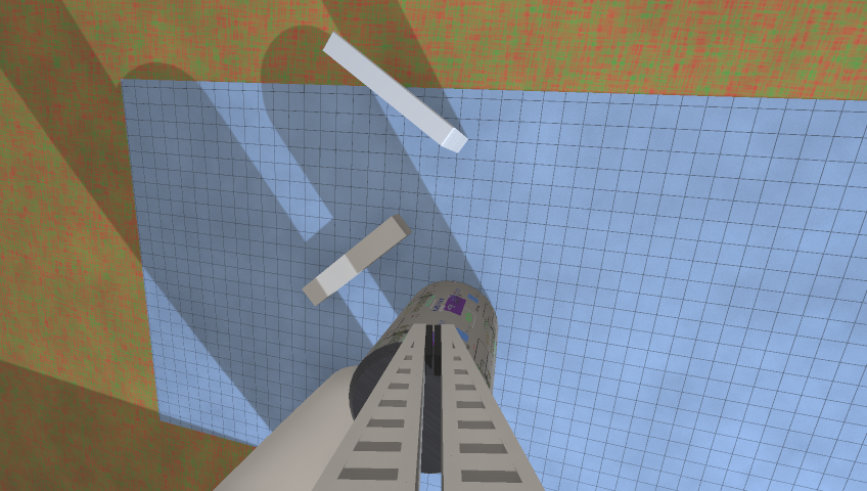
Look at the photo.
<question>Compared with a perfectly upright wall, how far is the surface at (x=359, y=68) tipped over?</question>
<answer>90 deg</answer>
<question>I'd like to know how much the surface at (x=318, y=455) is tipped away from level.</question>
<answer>88 deg</answer>
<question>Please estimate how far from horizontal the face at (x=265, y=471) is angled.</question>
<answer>88 deg</answer>
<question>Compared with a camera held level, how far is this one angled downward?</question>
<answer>73 deg</answer>
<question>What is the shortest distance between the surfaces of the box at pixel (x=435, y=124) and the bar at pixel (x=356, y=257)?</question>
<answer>2.5 in</answer>
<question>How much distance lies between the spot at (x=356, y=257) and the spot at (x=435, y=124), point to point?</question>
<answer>4.8 in</answer>
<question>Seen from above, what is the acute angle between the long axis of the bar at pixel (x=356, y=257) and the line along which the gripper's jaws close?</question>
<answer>39 deg</answer>
